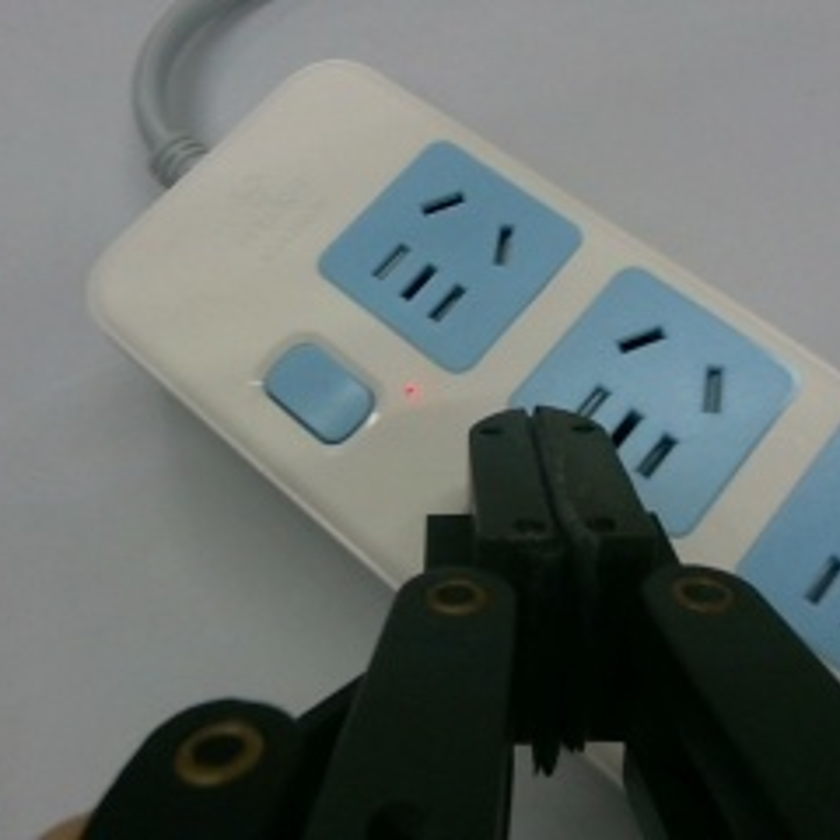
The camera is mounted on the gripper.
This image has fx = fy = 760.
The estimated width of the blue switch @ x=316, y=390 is 1 cm.
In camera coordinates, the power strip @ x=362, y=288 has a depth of 13 cm.
